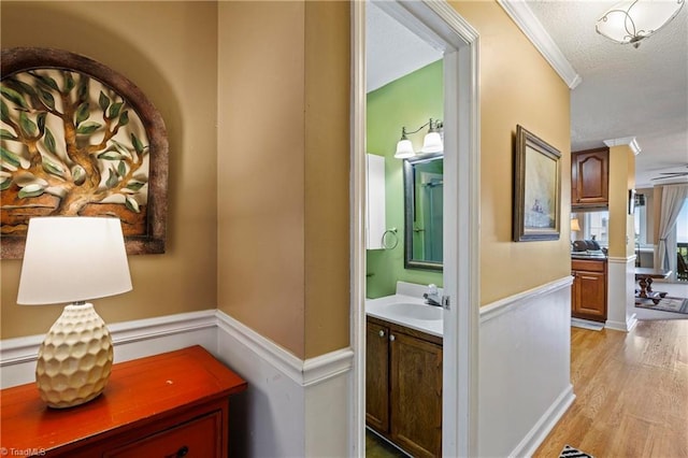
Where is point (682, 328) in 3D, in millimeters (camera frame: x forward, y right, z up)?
(4238, 4490, -1321)

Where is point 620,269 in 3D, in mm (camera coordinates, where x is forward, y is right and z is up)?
(4102, 3557, -518)

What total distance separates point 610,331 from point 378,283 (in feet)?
11.6

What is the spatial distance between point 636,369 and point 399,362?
2825 millimetres

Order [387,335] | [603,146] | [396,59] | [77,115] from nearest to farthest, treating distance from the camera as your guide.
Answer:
[77,115] < [387,335] < [396,59] < [603,146]

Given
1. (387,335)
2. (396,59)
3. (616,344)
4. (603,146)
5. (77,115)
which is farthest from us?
(603,146)

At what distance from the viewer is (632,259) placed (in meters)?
4.39

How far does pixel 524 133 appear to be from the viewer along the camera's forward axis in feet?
5.75

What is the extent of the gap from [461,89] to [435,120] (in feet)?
2.86

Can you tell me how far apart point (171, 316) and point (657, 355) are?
4603 millimetres

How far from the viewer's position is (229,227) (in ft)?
4.17

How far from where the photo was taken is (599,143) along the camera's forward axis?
4309 millimetres

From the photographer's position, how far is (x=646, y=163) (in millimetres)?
5863

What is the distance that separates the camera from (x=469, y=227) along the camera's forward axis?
1.37 meters

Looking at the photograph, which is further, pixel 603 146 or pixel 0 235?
pixel 603 146

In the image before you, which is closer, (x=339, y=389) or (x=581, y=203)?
(x=339, y=389)

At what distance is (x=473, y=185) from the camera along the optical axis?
4.50 feet

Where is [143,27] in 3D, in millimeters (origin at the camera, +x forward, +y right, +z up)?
(1196, -751, 756)

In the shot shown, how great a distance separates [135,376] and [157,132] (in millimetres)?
864

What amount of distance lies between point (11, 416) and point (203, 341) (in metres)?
0.57

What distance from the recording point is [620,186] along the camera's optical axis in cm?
413

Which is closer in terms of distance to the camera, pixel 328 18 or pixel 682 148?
pixel 328 18

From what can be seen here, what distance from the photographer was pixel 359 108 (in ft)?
3.03
